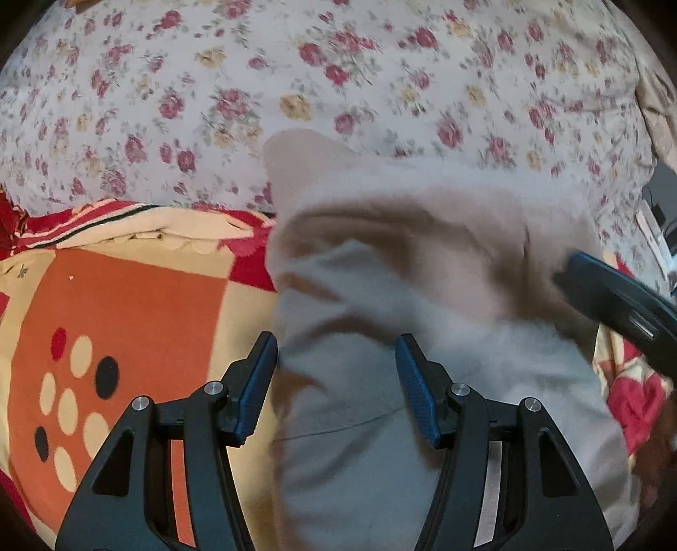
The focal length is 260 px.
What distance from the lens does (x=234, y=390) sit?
2.95 inches

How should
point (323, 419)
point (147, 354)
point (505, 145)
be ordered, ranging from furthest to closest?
point (505, 145), point (147, 354), point (323, 419)

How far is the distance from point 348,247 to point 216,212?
162mm

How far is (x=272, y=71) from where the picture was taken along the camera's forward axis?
0.168 m

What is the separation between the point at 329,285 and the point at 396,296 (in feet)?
0.111

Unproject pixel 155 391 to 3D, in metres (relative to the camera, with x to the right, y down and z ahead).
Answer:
(-0.128, 0.081, 0.136)

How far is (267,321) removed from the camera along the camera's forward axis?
0.185 metres

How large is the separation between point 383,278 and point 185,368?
0.479 feet

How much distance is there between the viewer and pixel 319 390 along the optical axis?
10.7cm

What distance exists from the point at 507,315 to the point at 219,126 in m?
0.259

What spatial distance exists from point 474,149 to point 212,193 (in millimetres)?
258

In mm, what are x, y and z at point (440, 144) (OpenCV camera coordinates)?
(96, -122, 209)

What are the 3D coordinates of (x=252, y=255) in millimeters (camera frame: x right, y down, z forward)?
(-76, -18, 223)

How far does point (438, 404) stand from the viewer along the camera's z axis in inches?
2.77

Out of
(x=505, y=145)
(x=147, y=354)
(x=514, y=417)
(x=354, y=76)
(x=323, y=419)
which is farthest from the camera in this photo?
(x=505, y=145)

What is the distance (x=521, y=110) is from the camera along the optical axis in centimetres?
19.6

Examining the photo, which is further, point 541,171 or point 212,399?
point 541,171

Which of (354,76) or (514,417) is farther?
(354,76)

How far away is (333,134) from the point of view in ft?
0.653

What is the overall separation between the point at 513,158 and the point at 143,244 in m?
0.397

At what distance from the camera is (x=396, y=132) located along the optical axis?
202mm

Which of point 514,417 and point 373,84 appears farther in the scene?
point 373,84

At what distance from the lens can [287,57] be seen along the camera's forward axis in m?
0.164
